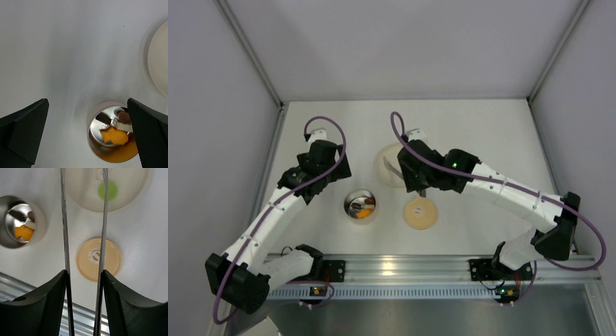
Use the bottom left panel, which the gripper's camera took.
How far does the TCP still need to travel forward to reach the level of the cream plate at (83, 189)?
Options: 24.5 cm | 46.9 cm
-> 24.5 cm
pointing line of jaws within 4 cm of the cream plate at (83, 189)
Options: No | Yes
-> Yes
